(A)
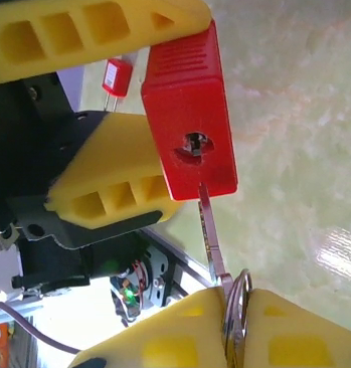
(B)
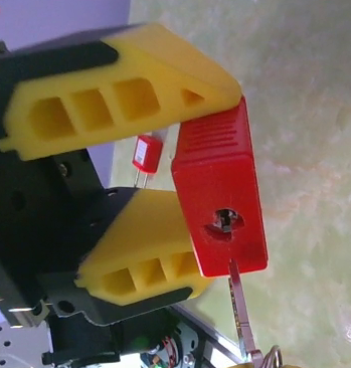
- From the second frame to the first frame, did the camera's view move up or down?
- down
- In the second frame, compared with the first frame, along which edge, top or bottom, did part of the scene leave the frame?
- bottom
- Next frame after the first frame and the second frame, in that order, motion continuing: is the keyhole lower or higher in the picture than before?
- lower
